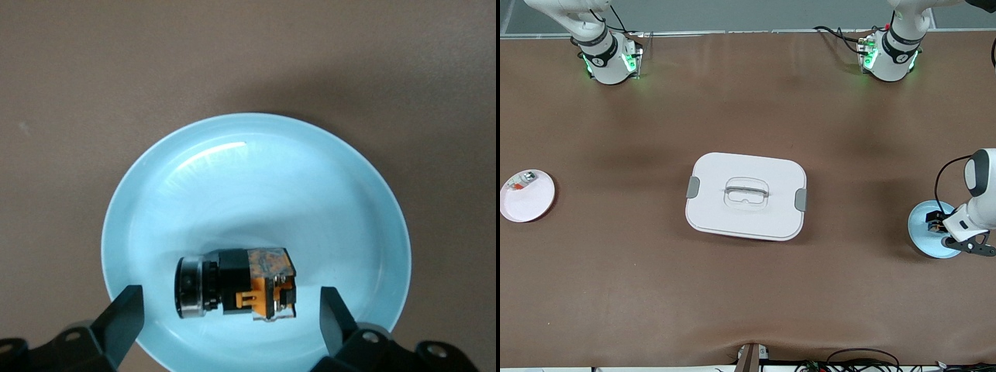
From the fingertips, the distance to the blue plate at x=232, y=178 comes to 7 centimetres.
Measured at the fingertips, my distance to the switch at x=235, y=282 is 1 centimetre.
